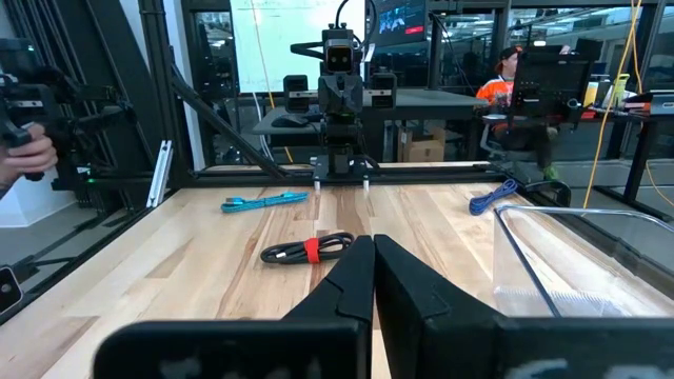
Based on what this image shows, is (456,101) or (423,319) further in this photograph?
(456,101)

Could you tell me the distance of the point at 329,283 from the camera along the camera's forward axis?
70 millimetres

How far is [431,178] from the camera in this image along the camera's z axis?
2.594 feet

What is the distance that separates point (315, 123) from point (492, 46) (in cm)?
291.7

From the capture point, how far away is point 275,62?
304.3cm

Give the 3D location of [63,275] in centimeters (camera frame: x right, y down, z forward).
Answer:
(-36.4, 11.2, 43.6)

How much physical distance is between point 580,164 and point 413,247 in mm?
3597

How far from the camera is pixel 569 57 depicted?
82.55 inches

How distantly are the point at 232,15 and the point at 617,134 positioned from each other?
3.869 metres

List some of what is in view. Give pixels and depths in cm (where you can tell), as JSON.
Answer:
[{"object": "cyan", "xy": [264, 200], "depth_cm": 66.7}, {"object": "black cable", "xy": [308, 251]}]

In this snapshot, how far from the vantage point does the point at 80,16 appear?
94.15 inches

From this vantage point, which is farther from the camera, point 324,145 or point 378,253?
point 324,145

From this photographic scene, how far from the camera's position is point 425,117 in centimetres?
110.7

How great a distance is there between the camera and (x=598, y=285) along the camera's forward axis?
1.362ft

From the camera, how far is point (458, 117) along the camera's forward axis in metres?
1.125

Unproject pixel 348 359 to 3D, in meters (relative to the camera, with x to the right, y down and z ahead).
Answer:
(0.000, 0.017, 0.035)

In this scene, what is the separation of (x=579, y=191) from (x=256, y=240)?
3.334 m

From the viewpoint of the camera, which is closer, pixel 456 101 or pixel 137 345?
pixel 137 345
